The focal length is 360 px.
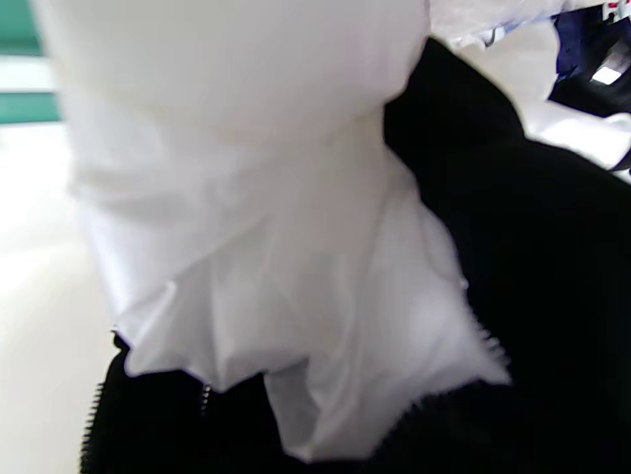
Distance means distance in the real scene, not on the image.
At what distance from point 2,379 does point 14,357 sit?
0.026 metres

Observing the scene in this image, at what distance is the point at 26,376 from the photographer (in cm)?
44.1

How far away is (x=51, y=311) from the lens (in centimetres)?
45.4

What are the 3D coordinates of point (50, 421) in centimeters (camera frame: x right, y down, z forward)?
(-33.0, 23.0, 46.0)

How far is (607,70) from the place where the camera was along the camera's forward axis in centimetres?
15.5

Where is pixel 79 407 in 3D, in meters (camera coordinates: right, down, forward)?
(-0.306, 0.222, 0.479)

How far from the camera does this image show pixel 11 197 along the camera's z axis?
418 mm

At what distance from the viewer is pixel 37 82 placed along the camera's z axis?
30.2 cm

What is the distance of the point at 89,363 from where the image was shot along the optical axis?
48.3cm

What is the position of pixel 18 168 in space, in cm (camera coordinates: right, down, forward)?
(-33.7, -7.8, 42.0)

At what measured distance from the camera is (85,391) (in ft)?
1.585

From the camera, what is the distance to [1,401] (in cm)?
42.5

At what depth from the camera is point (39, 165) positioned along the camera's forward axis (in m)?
0.433
